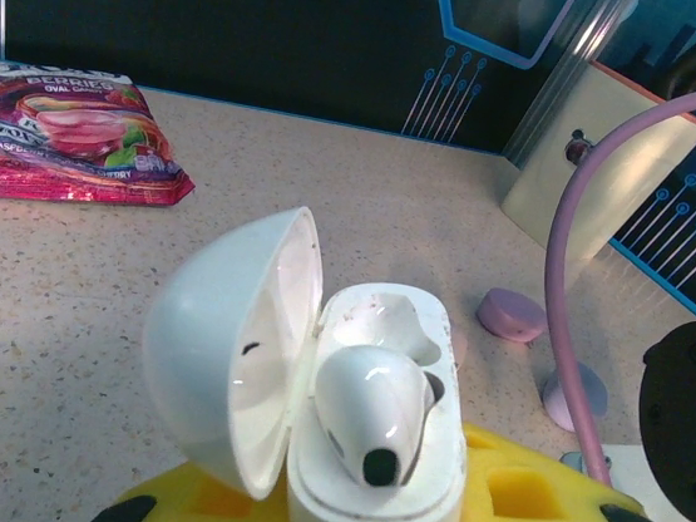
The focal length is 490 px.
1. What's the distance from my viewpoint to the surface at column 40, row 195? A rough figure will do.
The surface at column 40, row 195 sits about 30cm away.
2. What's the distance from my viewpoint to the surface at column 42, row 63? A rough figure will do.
The surface at column 42, row 63 sits about 47cm away.
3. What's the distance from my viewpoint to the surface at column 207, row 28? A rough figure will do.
The surface at column 207, row 28 sits about 52cm away.
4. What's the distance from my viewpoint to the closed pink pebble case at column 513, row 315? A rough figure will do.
The closed pink pebble case at column 513, row 315 sits about 39cm away.
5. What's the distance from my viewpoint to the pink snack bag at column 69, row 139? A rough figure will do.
The pink snack bag at column 69, row 139 sits about 33cm away.
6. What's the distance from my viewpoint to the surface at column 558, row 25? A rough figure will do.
The surface at column 558, row 25 sits about 77cm away.
